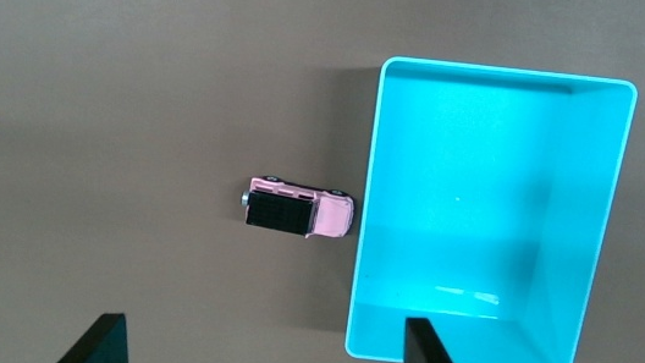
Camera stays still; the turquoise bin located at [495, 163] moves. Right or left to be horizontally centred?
left
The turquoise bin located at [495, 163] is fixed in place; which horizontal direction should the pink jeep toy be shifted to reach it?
right
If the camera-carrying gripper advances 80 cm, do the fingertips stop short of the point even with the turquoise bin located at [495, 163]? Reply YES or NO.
NO
